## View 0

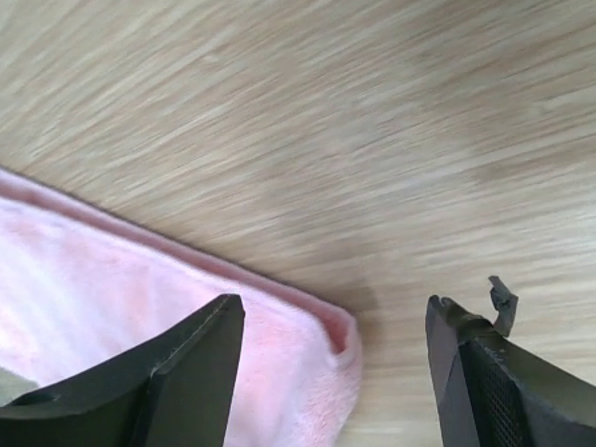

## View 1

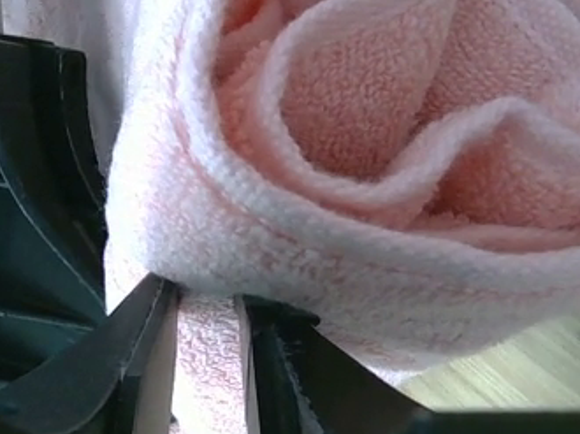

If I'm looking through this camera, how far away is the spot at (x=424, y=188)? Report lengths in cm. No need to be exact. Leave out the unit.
11
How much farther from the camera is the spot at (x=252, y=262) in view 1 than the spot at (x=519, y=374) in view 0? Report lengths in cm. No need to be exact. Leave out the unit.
3
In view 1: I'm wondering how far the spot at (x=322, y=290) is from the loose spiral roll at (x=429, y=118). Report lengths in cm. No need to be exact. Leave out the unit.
3
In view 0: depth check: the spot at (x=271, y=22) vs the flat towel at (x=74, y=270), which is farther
flat towel at (x=74, y=270)
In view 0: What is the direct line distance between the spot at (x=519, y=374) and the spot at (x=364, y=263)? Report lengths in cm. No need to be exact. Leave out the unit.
14
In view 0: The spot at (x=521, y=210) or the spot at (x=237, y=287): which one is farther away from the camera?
spot at (x=237, y=287)
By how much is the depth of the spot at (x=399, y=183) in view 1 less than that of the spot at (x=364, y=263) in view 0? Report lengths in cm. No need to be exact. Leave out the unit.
12
